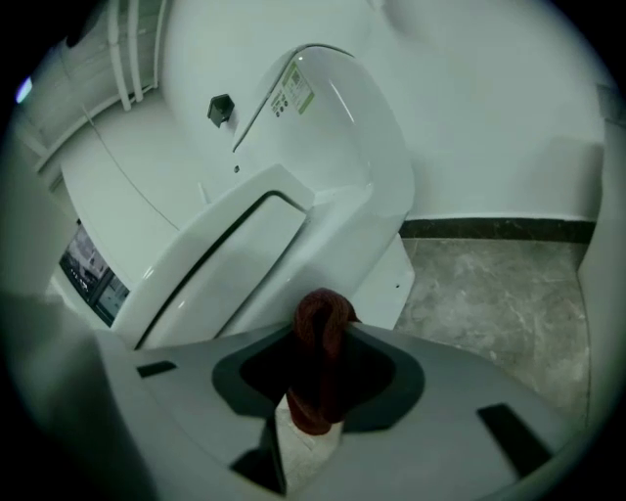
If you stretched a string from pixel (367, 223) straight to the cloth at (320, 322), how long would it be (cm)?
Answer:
About 11.0 centimetres apart.
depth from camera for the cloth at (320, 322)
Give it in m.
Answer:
The camera is 0.090 metres from the cloth at (320, 322).
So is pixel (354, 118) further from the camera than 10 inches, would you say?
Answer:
no
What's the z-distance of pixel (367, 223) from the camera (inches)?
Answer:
Roughly 6.0 inches from the viewpoint.
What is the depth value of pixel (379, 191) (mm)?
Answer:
The depth is 163 millimetres.
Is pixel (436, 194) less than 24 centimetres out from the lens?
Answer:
no
